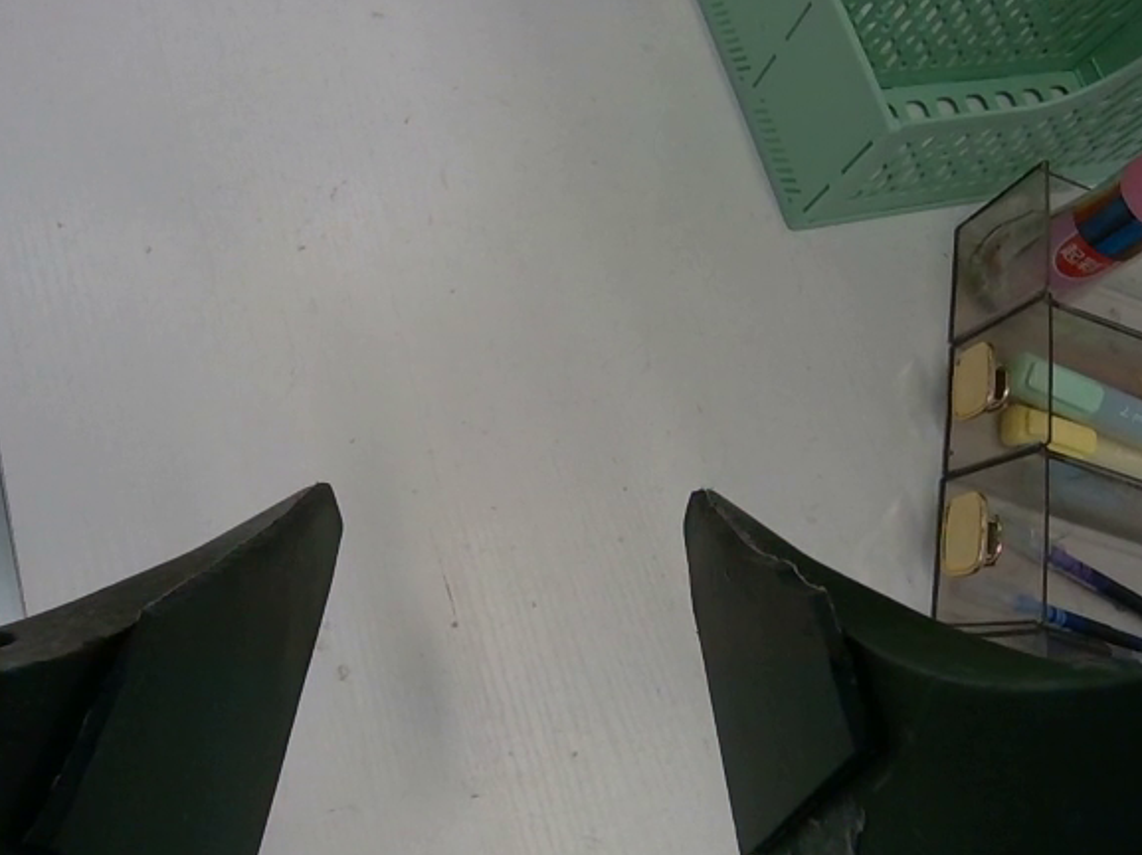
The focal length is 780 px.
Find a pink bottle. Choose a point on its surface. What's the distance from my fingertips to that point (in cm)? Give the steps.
Where the fingertips would meet: pixel (510, 510), depth ≈ 14.9 cm
Pink bottle: pixel (1125, 218), depth ≈ 35.7 cm
Forward = object depth − fingertip depth = 35.7 − 14.9 = 20.8 cm
Right of the fingertips ≈ 27.8 cm
Down from the fingertips ≈ -11.2 cm
Straight-line distance = √(forward² + right² + down²) = √(20.8² + 27.8² + (-11.2)²) = 36.5 cm
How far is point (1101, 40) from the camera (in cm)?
47.8
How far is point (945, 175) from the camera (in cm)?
40.7
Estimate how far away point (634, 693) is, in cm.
33.0
